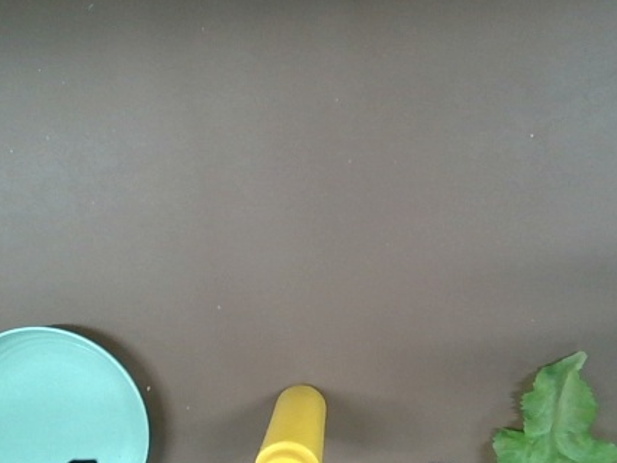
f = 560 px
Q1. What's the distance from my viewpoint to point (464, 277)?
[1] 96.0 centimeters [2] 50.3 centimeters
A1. [2] 50.3 centimeters

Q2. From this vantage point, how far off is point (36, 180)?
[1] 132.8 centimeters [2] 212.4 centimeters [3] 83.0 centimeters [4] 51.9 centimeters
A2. [4] 51.9 centimeters

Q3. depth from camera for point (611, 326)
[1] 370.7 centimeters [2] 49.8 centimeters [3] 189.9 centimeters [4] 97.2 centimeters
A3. [2] 49.8 centimeters

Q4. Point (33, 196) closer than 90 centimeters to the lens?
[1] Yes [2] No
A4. [1] Yes

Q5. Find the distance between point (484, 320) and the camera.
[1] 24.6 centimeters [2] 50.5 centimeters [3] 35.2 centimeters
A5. [2] 50.5 centimeters

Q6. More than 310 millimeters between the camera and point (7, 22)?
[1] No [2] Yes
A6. [2] Yes

